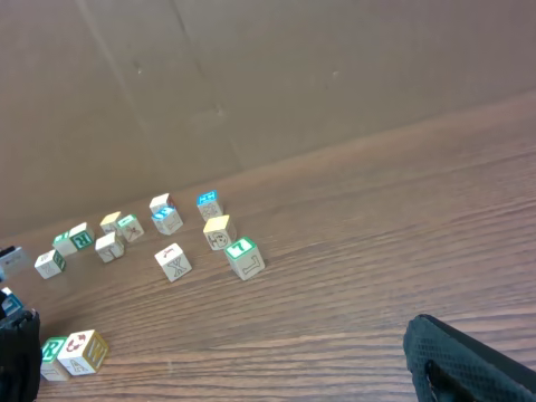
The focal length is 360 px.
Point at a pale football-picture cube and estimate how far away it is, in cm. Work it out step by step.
Position in the image: (171, 257)
Edge pixels: (165, 248), (181, 275)
Apparent size = √((181 - 165)² + (275 - 248)²) = 31 px
True size ≈ 3.8 cm
Depth = focal length · true size / apparent size = 360 · 3.8 / 31 = 44.1 cm
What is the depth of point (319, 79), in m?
0.547
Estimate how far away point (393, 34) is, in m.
0.500
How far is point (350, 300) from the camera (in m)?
0.317
